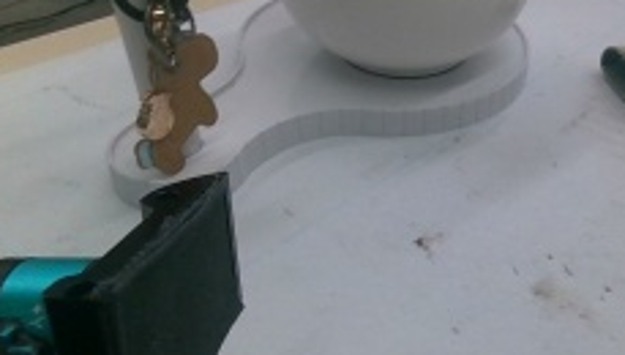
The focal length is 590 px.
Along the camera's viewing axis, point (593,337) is 0.193 metres out.
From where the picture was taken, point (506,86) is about 0.306 metres away.
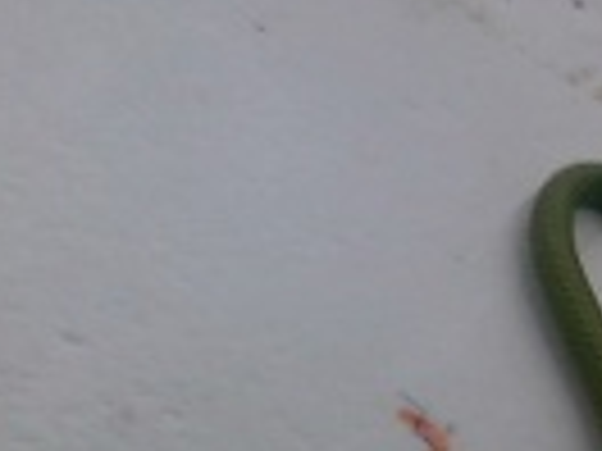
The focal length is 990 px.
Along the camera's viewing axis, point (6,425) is 0.136 metres out.
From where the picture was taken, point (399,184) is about 0.179 metres away.
